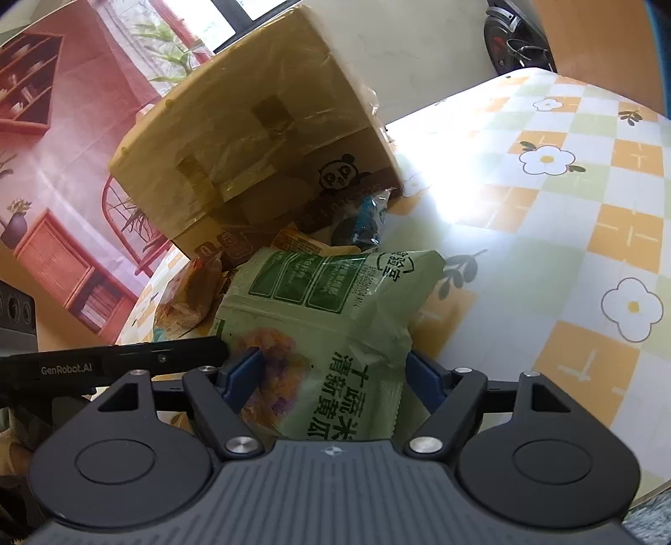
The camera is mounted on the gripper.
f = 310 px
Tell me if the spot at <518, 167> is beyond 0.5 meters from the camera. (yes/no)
No
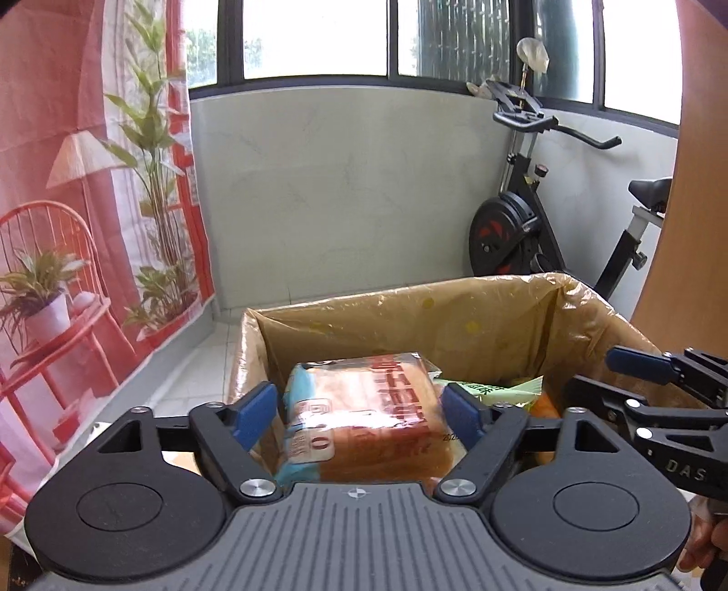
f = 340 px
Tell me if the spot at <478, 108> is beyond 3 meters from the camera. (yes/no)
No
